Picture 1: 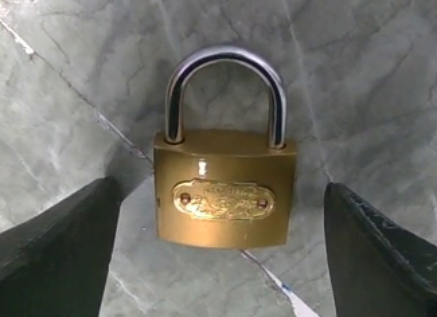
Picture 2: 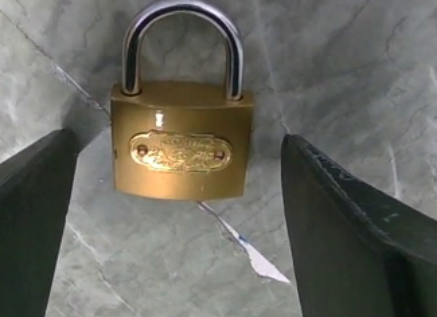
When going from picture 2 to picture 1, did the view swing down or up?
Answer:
up
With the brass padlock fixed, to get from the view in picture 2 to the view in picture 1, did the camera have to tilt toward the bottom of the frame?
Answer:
no
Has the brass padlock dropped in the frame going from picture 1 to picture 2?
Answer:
no
